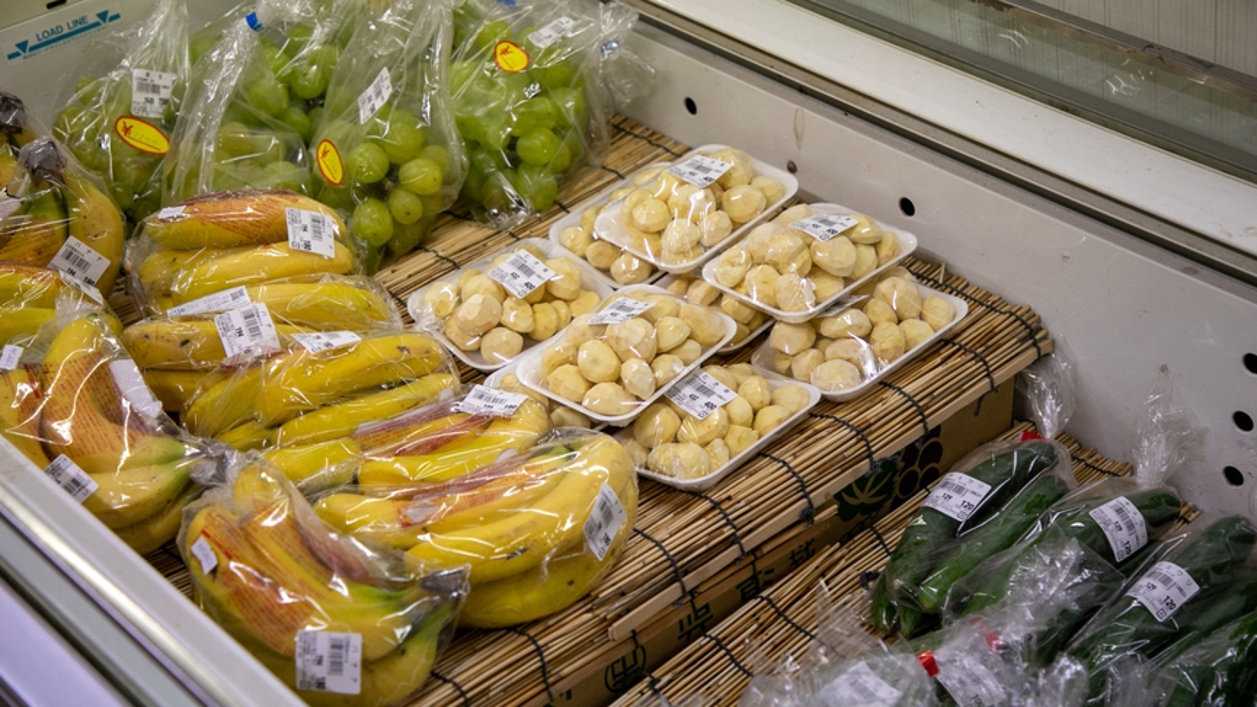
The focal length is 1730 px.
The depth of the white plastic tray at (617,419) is 125.9 centimeters.
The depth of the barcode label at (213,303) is 126.2 centimeters.
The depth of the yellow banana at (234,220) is 131.6 centimeters.
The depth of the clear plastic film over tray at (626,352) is 128.7 centimeters.
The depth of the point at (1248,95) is 115.9 centimeters.
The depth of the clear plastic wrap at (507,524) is 108.4 centimeters.
